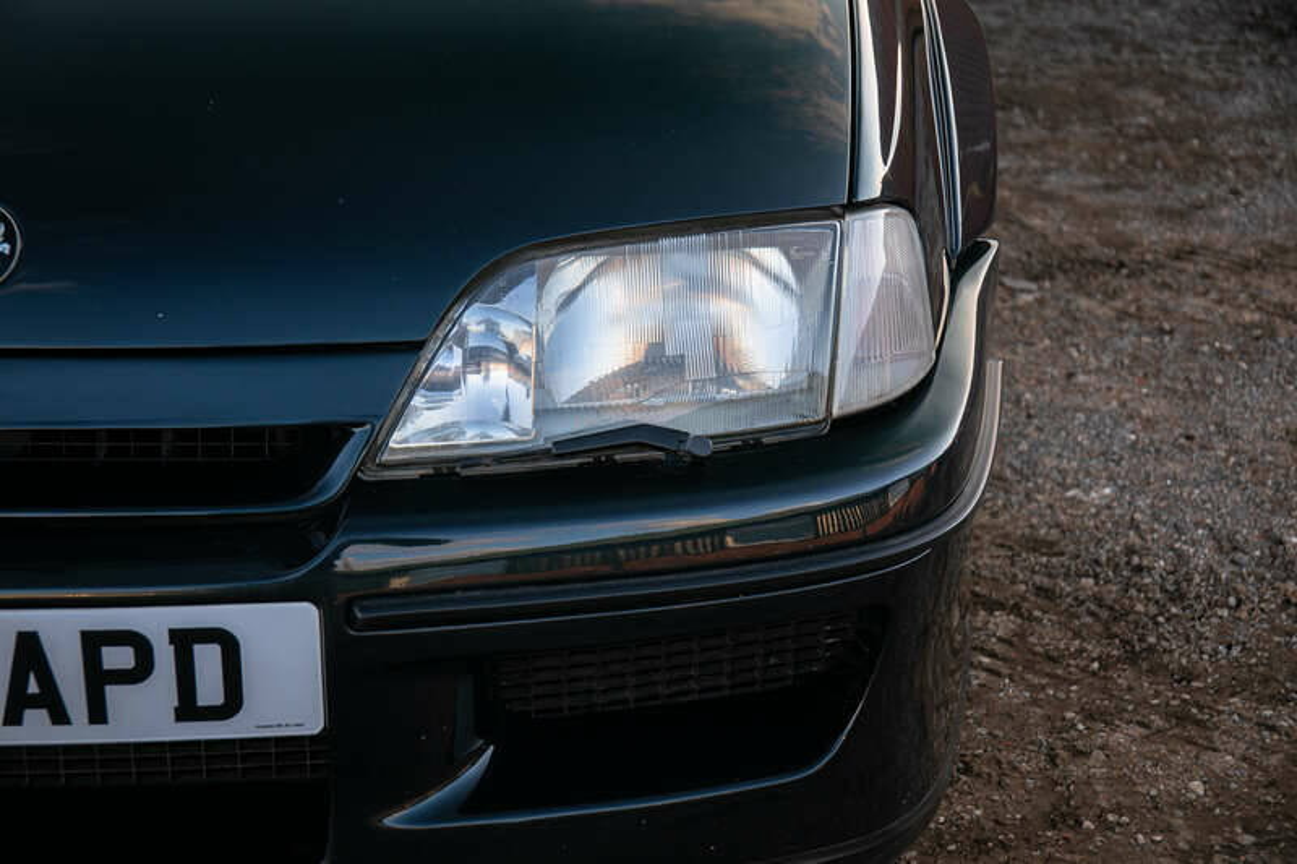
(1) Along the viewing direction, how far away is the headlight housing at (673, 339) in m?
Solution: 1.98 m
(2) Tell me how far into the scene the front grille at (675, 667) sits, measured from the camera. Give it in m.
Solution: 1.97 m
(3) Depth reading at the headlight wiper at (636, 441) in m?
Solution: 1.93 m
